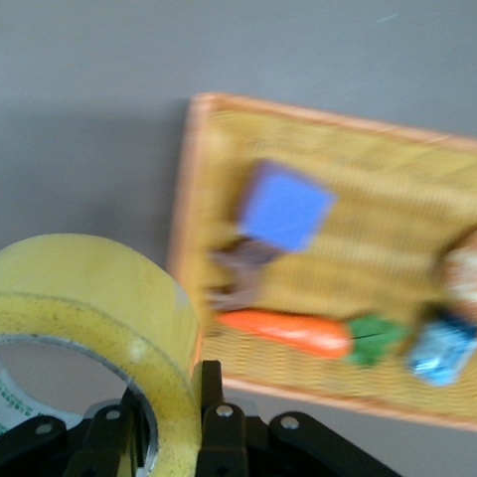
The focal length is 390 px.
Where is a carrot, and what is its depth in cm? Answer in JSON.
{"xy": [287, 333], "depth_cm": 42.8}
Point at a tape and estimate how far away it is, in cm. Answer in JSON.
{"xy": [54, 298], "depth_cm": 10.9}
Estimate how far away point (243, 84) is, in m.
0.38
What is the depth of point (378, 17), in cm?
35.3
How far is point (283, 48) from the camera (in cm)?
36.5
